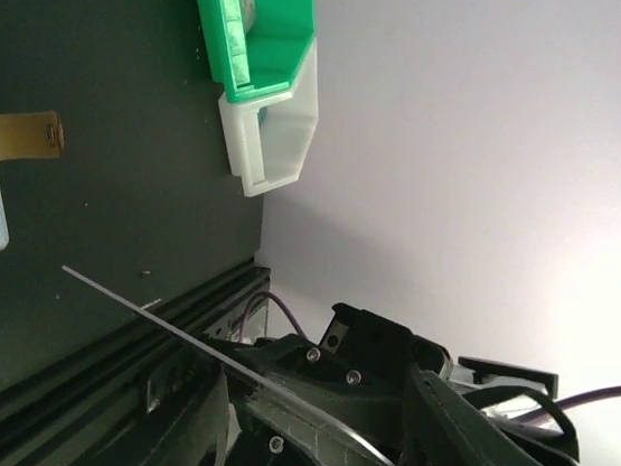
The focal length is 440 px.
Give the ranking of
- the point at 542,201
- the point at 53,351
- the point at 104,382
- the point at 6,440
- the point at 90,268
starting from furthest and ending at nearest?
the point at 542,201 > the point at 104,382 > the point at 90,268 > the point at 53,351 > the point at 6,440

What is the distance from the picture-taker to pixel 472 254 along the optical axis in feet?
2.305

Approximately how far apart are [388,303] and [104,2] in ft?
1.958

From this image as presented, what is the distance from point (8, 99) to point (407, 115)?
0.583 meters

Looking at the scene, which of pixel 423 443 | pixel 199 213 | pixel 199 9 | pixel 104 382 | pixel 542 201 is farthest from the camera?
pixel 542 201

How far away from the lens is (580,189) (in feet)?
2.171

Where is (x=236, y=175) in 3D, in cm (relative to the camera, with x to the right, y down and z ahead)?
(-8.8, -6.9, 52.4)

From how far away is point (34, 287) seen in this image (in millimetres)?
250

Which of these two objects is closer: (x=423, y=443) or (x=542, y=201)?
(x=423, y=443)

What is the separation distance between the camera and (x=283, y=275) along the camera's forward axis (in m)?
0.768

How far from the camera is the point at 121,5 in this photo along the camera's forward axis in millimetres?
294

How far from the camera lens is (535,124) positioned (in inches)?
26.08

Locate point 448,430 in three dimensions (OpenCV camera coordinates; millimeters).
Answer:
(22, 31, 69)

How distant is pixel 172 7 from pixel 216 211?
21.7 cm

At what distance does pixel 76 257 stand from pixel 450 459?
0.276m

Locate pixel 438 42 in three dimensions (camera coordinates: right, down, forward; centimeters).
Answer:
(19.8, -29.7, 68.0)

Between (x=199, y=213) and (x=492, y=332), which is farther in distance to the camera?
(x=492, y=332)

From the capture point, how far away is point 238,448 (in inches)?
7.47

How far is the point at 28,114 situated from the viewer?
0.701 feet

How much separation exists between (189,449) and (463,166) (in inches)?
26.98

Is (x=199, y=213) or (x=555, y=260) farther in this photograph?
(x=555, y=260)

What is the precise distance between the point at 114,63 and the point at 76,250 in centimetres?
12.7

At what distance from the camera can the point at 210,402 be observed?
8.7 centimetres
